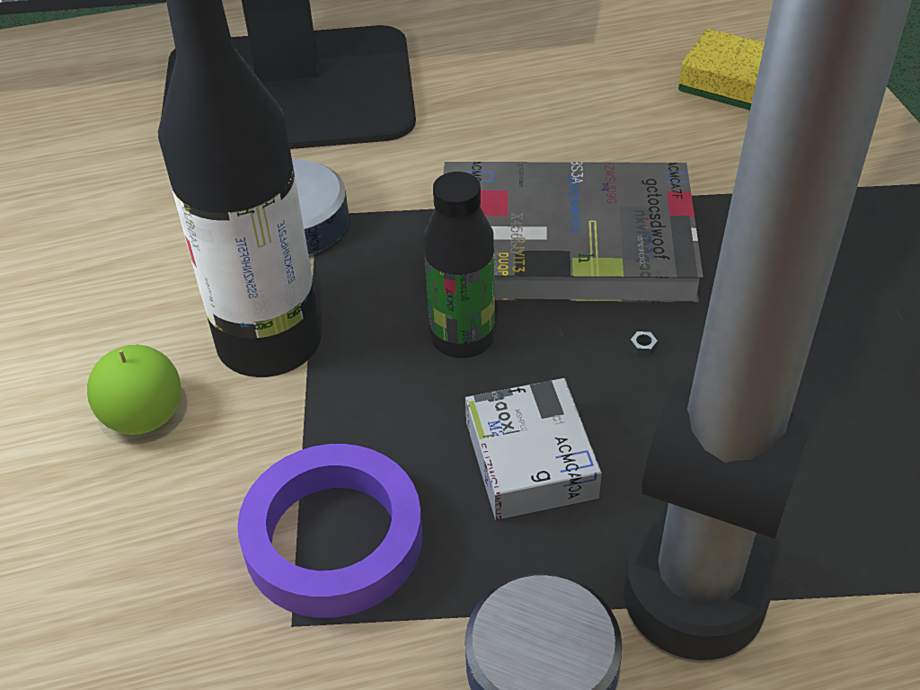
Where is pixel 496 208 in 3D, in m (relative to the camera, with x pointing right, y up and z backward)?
(0.028, 0.104, -0.875)

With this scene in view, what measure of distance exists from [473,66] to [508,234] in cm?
26.3

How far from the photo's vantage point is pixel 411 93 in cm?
100.9

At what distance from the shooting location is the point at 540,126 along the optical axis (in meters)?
0.988

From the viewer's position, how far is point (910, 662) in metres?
0.642

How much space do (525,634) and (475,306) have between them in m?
0.238

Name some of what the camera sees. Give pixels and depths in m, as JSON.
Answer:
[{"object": "nut", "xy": [644, 339], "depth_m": 0.809}]

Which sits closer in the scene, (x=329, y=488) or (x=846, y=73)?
(x=846, y=73)

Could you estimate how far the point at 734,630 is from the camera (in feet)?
2.046

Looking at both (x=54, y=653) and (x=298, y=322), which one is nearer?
(x=54, y=653)

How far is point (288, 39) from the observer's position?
99.9 centimetres

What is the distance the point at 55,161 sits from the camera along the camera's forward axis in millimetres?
974

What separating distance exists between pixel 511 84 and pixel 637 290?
290 millimetres

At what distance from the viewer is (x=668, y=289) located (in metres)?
0.831

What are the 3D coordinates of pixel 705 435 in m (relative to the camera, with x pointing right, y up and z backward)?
(0.115, -0.042, -0.540)

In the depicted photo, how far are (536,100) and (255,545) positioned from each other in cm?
50.9

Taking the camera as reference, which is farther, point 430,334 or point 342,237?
point 342,237

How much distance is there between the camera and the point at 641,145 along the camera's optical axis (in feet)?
3.166
